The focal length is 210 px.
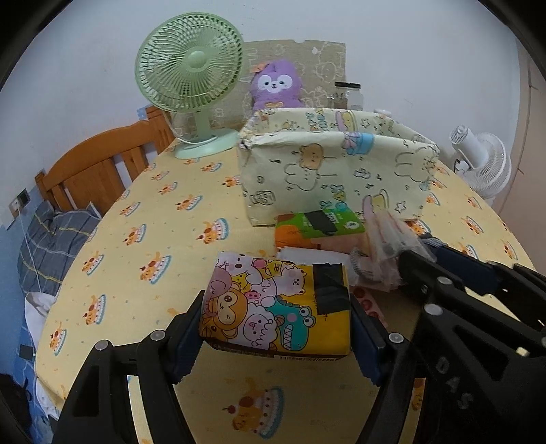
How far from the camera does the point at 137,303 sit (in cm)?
15.8

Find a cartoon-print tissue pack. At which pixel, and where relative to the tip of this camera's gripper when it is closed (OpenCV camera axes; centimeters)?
(278,307), offset (0.2, -0.2, -3.5)

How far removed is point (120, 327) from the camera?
13.9cm

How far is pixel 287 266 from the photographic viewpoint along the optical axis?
0.111m

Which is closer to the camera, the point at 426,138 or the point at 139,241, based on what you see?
the point at 426,138

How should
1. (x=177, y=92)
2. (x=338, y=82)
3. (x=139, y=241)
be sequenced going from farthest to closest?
1. (x=338, y=82)
2. (x=177, y=92)
3. (x=139, y=241)

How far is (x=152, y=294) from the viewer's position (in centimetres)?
16.7

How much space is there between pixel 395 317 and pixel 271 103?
0.526 m

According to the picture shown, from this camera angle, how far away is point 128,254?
0.679ft

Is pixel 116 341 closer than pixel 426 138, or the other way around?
pixel 116 341

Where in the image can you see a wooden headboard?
[102, 167]

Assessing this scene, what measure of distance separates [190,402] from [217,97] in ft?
1.539

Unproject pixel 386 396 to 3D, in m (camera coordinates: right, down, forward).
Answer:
(0.033, 0.047, 0.042)

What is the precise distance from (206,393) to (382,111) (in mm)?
668

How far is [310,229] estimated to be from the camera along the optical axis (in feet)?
0.523

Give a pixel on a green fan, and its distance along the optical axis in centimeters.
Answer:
[191,79], 26.8 centimeters

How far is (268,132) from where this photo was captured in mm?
277

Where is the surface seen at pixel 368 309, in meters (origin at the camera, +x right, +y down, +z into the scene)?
(0.065, 0.050, 0.132)

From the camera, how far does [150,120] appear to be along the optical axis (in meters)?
0.507

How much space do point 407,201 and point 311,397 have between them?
0.201m
